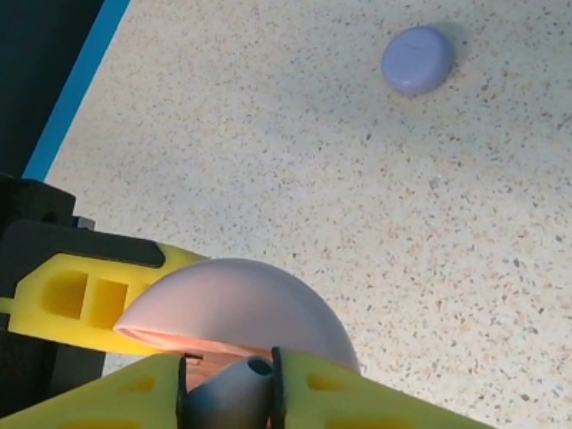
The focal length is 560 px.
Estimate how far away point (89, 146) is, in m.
0.66
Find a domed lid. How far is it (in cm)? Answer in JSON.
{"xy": [242, 306], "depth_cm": 11.4}
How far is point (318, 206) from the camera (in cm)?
42.8
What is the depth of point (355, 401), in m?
0.07
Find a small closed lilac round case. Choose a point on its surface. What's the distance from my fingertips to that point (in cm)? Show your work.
Where the fingertips would meet: pixel (230, 383), depth ≈ 9.3 cm
Small closed lilac round case: pixel (418, 59), depth ≈ 38.7 cm
Ahead = object depth − fingertip depth = 38.7 − 9.3 = 29.4 cm
Right of the fingertips ≈ 13.4 cm
Down from the fingertips ≈ -11.5 cm
Total distance = √(ahead² + right² + down²) = √(29.4² + 13.4² + (-11.5)²) = 34.3 cm
